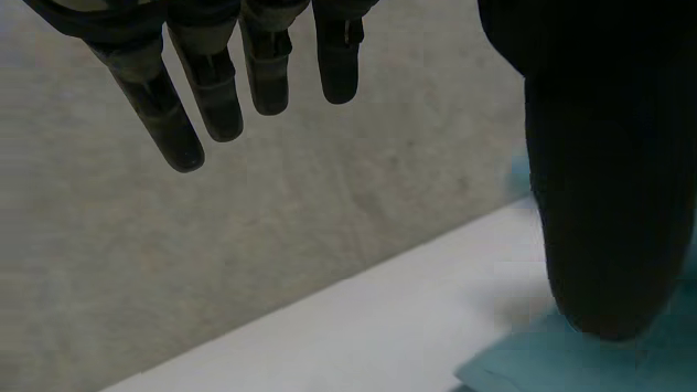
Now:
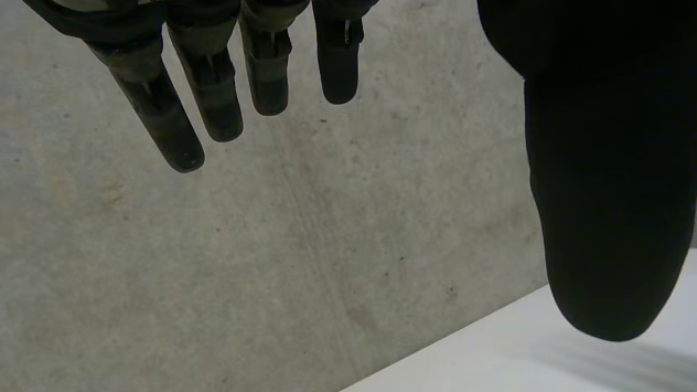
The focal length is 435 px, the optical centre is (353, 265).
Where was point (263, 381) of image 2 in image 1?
[267, 265]
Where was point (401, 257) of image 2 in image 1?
[410, 143]
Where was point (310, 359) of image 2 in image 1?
[315, 245]
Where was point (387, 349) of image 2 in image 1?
[395, 239]
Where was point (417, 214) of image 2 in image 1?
[427, 97]
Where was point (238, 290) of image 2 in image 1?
[240, 169]
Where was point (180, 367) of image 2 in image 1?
[182, 245]
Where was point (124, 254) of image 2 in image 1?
[119, 123]
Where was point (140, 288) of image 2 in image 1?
[138, 161]
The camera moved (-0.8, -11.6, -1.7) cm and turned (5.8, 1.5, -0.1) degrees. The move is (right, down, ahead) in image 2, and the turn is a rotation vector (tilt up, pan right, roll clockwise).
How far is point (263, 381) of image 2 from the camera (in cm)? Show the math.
Same point in image 1: (267, 265)
Lens distortion: small
Corrected for the turn = (267, 265) rotated by (-5.8, -1.5, 0.1) degrees = (255, 309)
Parallax in y = 309 - 381 = -72 px
Pixels from centre = 309 - 265 = 44 px
Depth = (focal length * move down - pixels from centre * move ahead) / parallax = (435 * (-11.6) - 44 * (-1.7)) / (-72) = (-5046 - (-74.8)) / (-72) = -4971.2 / (-72) = 69.0 cm
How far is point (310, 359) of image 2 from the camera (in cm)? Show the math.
Same point in image 1: (315, 245)
Lens distortion: small
Corrected for the turn = (315, 245) rotated by (-5.8, -1.5, 0.1) degrees = (303, 289)
Parallax in y = 289 - 359 = -70 px
Pixels from centre = 289 - 265 = 24 px
Depth = (focal length * move down - pixels from centre * move ahead) / parallax = (435 * (-11.6) - 24 * (-1.7)) / (-70) = (-5046 - (-40.8)) / (-70) = -5005.2 / (-70) = 71.5 cm
